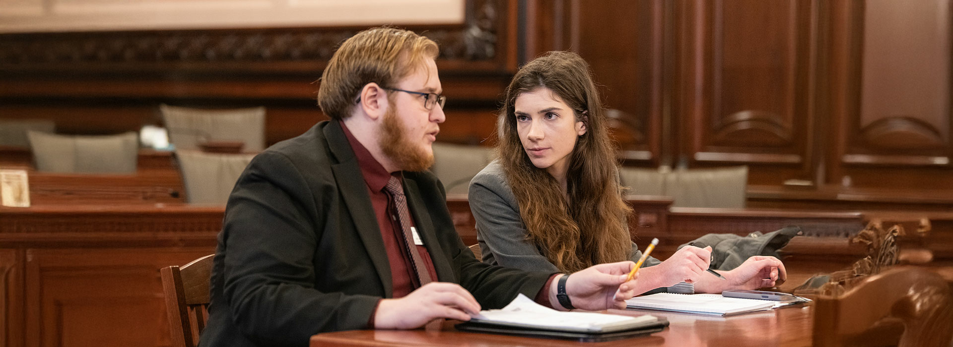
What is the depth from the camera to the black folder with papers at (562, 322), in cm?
440.4
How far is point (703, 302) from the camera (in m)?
4.785
